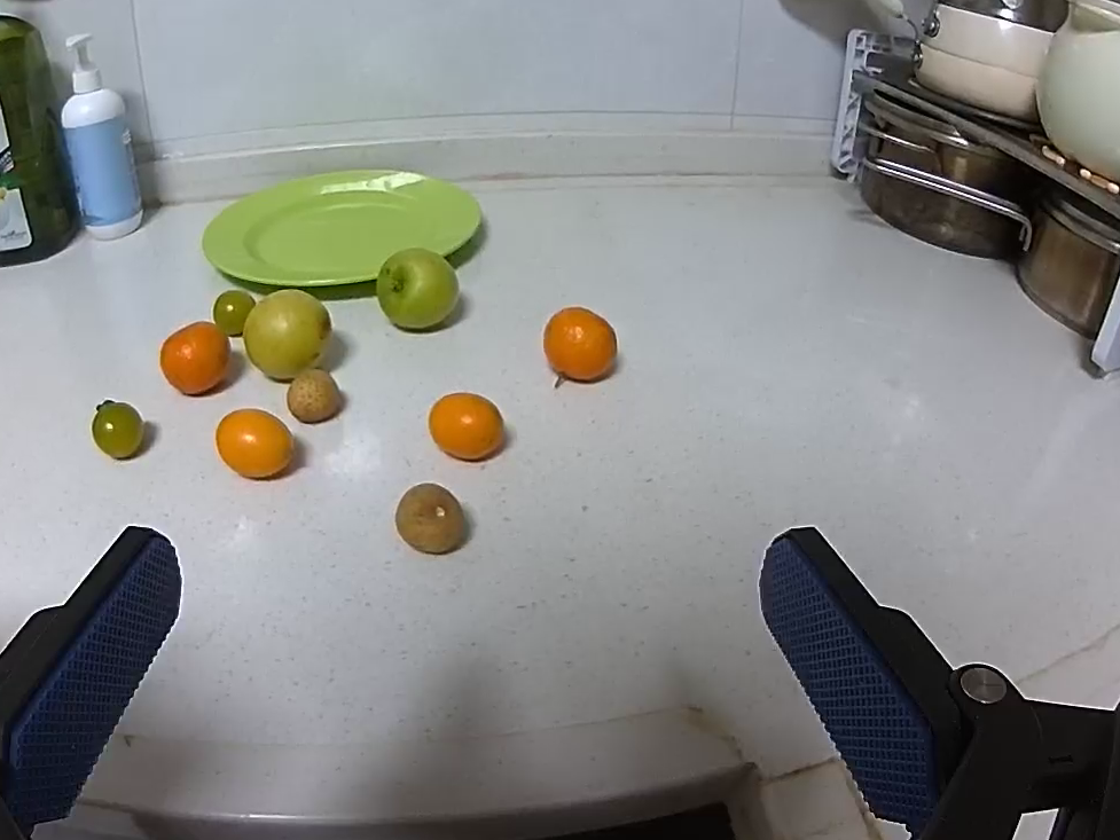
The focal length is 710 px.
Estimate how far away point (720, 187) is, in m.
0.653
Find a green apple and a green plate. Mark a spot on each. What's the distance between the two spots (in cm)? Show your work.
Green apple: pixel (418, 290), depth ≈ 41.0 cm
Green plate: pixel (330, 228), depth ≈ 56.5 cm
Gap in the image plane ≈ 10.2 cm
Depth gap = 56.5 - 41.0 = 15.5 cm
Total distance = √(gap in the image plane² + depth gap²) = √(10.2² + 15.5²) = 18.6 cm
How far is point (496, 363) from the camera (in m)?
0.403
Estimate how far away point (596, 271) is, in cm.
50.1
